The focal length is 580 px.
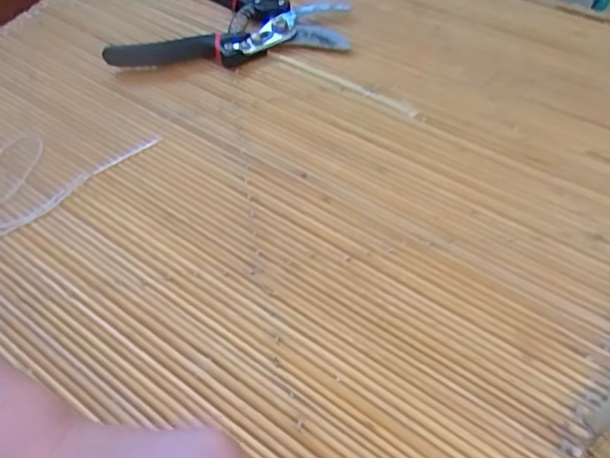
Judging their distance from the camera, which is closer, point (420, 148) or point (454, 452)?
point (454, 452)

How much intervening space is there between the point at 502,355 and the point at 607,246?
0.331ft

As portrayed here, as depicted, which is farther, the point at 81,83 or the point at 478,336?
the point at 81,83

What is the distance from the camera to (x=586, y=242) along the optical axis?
35.9 centimetres

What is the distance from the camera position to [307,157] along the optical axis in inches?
15.95

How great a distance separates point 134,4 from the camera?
0.508 m

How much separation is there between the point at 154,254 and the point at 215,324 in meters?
0.065

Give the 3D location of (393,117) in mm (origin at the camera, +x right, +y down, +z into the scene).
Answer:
(63, -83, 428)

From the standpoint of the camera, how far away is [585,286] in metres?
0.341

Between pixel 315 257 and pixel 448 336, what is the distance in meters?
0.087

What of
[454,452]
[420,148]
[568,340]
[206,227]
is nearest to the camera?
[454,452]

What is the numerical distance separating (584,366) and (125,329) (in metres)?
0.242

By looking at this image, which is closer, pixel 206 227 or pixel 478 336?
pixel 478 336

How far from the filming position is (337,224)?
37.1 cm

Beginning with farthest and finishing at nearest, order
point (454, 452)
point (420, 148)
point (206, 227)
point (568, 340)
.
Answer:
1. point (420, 148)
2. point (206, 227)
3. point (568, 340)
4. point (454, 452)

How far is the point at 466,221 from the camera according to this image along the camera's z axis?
0.371m

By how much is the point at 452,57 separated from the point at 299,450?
0.328 metres

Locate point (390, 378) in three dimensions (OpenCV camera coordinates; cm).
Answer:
(4.2, 7.6, 31.1)

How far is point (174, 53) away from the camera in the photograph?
0.449m

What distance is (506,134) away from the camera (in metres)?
0.415

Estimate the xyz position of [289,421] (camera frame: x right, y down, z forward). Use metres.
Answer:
(-0.009, 0.094, 0.296)

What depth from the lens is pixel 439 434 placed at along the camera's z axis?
293mm

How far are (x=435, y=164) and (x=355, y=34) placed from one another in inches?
6.12
